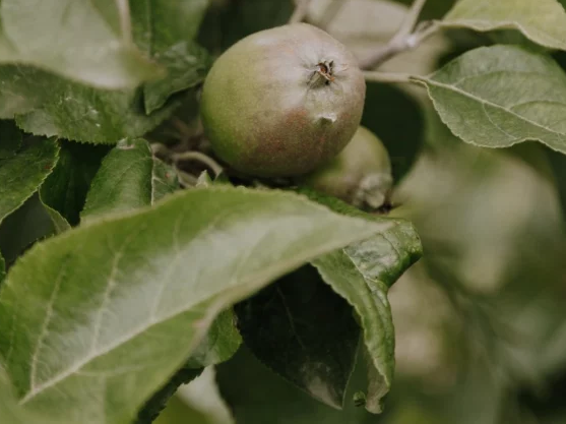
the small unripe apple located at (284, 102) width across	0.04 m
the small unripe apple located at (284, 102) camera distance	0.31 m
